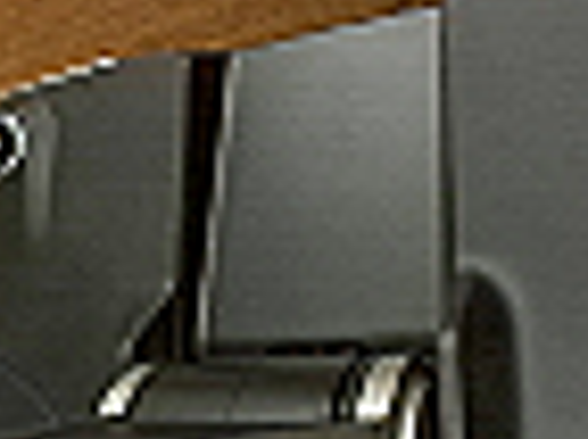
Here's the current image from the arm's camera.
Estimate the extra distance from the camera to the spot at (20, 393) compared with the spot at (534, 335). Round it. 6 inches.
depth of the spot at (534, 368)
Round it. 15 inches.
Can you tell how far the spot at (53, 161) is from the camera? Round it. 23 inches.
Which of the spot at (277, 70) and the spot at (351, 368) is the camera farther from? The spot at (277, 70).
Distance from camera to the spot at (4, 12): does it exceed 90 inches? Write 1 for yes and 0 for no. 0
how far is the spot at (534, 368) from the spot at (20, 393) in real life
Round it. 14 inches.
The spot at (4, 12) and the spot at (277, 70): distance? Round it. 24 inches.
